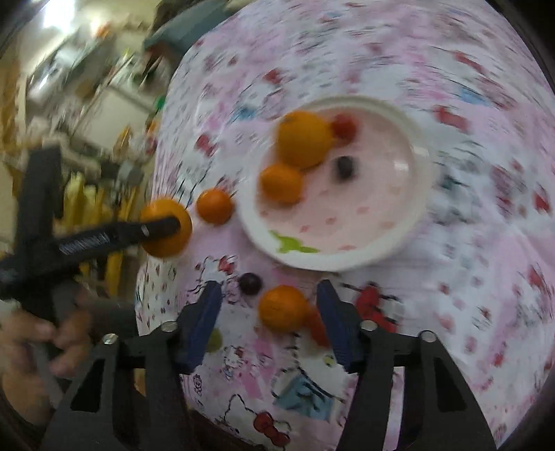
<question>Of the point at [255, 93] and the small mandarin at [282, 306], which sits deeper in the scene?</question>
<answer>the point at [255, 93]</answer>
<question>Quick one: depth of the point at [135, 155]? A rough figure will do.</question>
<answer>1.62 metres</answer>
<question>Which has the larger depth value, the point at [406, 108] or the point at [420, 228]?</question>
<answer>the point at [406, 108]</answer>
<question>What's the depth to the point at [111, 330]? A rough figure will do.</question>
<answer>0.25 metres</answer>
